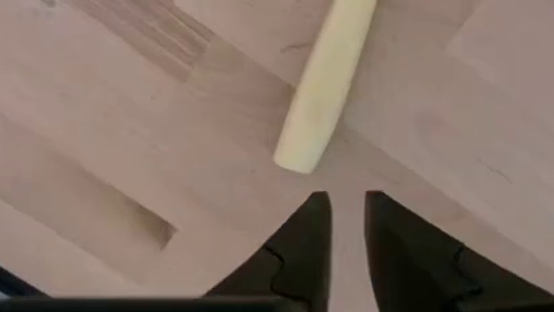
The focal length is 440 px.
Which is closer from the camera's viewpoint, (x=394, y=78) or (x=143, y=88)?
(x=394, y=78)

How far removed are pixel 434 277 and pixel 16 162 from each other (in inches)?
8.71

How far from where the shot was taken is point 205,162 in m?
0.203

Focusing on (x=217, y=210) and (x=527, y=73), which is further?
(x=217, y=210)

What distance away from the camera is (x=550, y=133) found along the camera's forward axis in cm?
16.7

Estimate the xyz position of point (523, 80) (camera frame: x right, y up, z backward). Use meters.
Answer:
(0.095, 0.029, -0.160)

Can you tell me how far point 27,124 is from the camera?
21.2 cm

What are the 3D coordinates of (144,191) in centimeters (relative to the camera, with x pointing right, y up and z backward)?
(-6.4, -1.7, -21.6)

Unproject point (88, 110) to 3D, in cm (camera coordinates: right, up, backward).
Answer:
(-8.6, 2.1, -20.3)

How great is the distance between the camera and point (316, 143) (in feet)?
0.585

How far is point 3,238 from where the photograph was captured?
24.7cm

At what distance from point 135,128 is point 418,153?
127 millimetres

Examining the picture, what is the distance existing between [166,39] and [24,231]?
0.140 m

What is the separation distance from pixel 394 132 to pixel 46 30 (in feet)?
0.510

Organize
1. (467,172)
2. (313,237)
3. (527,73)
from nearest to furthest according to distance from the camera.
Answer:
(313,237), (527,73), (467,172)

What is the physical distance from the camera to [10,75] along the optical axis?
0.203 metres

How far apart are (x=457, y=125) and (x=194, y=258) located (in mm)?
144

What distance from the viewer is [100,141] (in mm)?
209

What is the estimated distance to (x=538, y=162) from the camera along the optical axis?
0.173 m

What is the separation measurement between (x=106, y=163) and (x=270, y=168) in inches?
3.16

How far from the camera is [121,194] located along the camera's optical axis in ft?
0.720

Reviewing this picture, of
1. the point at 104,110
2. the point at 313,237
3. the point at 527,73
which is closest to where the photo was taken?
the point at 313,237
